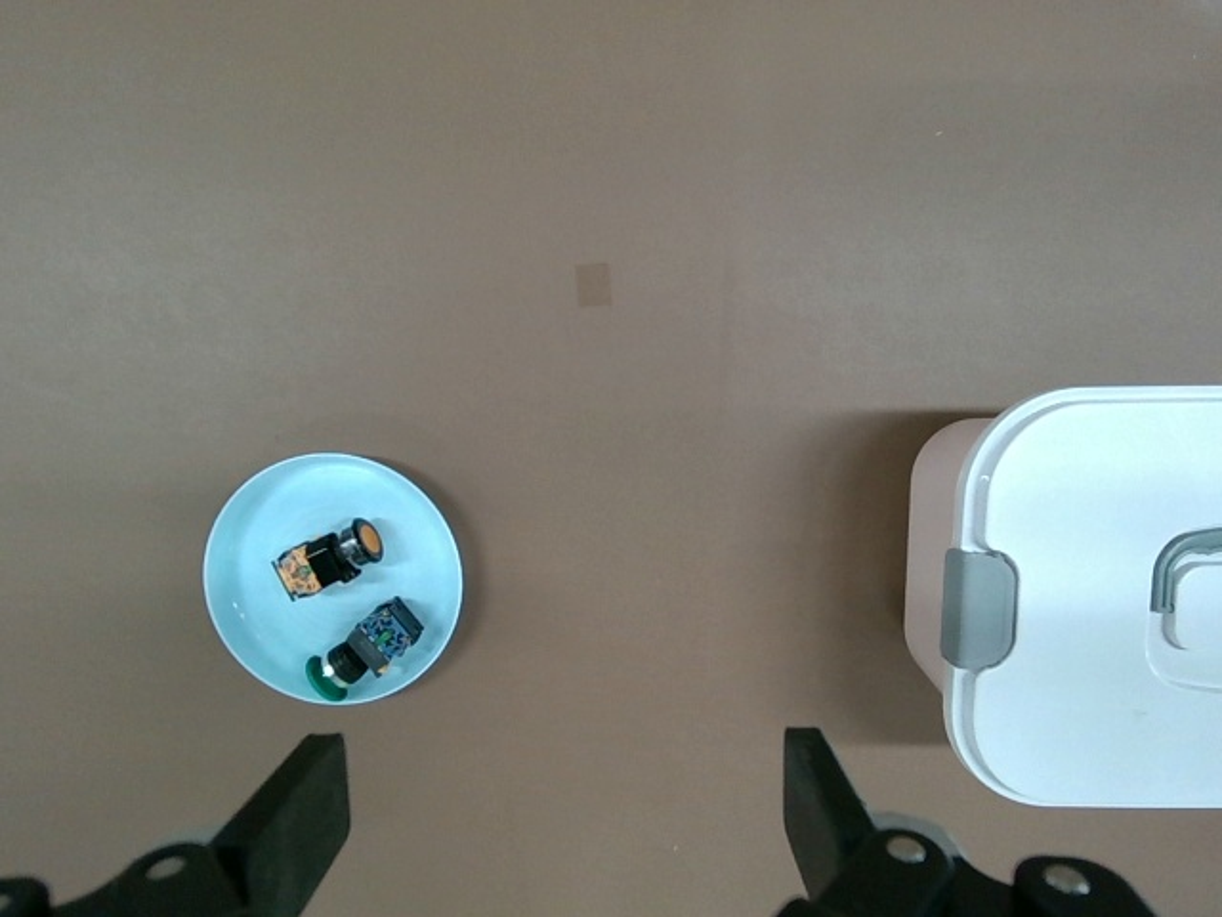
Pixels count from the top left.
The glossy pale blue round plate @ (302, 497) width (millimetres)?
About 187 millimetres.
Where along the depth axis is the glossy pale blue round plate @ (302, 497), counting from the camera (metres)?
About 0.540 metres.
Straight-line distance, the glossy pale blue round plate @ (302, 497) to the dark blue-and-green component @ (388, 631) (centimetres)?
About 11.7 centimetres.
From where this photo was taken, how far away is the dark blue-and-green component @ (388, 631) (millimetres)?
About 523 millimetres.
